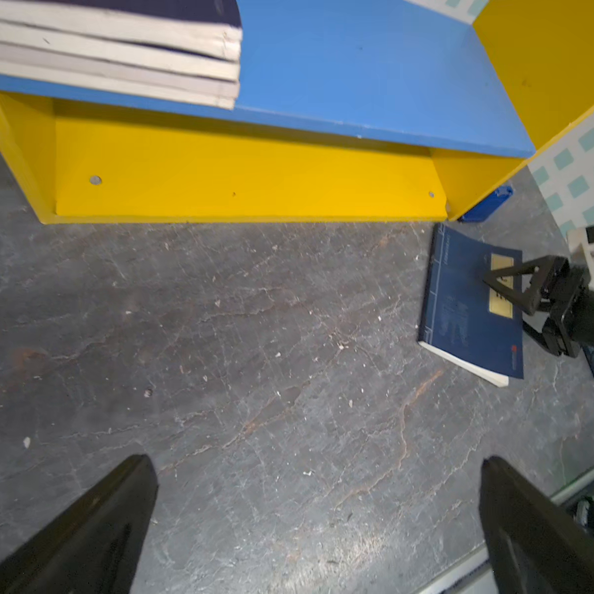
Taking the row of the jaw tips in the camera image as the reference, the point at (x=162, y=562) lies below it.
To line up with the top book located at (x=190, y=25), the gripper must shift left.
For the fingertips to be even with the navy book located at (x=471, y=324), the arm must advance 30.3 cm.
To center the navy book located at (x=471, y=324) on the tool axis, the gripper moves 20.7 cm right and 14.7 cm down.
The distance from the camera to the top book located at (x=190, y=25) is 17.5 cm.
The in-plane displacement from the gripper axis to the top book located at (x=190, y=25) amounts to 6.5 cm left and 12.5 cm up.
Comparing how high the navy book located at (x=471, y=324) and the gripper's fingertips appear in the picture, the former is higher.
